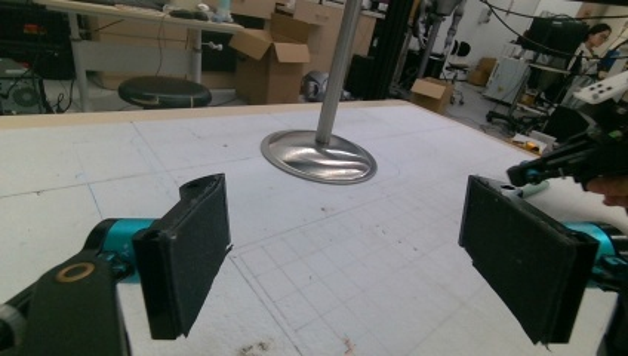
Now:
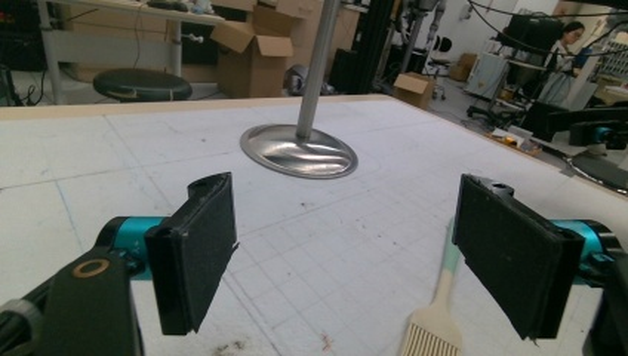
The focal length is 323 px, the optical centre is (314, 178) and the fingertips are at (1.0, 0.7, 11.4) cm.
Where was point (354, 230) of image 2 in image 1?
[374, 236]
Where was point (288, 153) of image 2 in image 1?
[307, 158]
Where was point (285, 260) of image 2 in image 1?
[306, 264]
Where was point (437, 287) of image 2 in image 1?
[458, 293]
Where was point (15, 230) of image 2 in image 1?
[53, 231]
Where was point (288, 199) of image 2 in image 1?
[308, 204]
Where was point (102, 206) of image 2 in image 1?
[132, 209]
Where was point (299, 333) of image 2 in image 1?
[322, 336]
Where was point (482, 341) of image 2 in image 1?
[505, 349]
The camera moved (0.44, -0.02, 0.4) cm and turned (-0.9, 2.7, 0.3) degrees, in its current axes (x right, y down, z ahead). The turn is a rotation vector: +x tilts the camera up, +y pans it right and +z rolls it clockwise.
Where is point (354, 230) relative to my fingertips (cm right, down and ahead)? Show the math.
Match in image 1: (374, 236)
Lens distortion: small
Without the rotation = (374, 236) rotated by (0.9, -2.7, -0.3) degrees = (359, 230)
Disparity in x = 359 − 354 = 5 px, too small to triangulate
Depth by eye ≈ 28.6 cm
Right of the camera = (x − centre x) × depth / focal length = (354 − 314) × 28.6 / 323 = 3.5 cm
Down from the camera = (y − centre y) × depth / focal length = (230 − 178) × 28.6 / 323 = 4.6 cm
From the fingertips = (right, down, depth) − fingertips = (3.5, 4.6, 28.6) − (1.0, 0.7, 11.4) = (2.5, 3.9, 17.2) cm
If I closed now, would that point be between the fingertips? no
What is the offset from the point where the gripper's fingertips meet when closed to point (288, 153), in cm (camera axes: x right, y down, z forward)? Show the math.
Match in image 1: (307, 158)
Lens distortion: small
Without the rotation = (307, 158) rotated by (0.9, -2.7, -0.3) degrees = (292, 153)
Disparity in x = 292 − 288 = 4 px, too small to triangulate
Depth by eye ≈ 37.7 cm
Right of the camera = (x − centre x) × depth / focal length = (288 − 314) × 37.7 / 323 = -3.0 cm
Down from the camera = (y − centre y) × depth / focal length = (153 − 178) × 37.7 / 323 = -2.9 cm
From the fingertips = (right, down, depth) − fingertips = (-3.0, -2.9, 37.7) − (1.0, 0.7, 11.4) = (-4.0, -3.6, 26.3) cm
If I closed now, would that point be between the fingertips? no
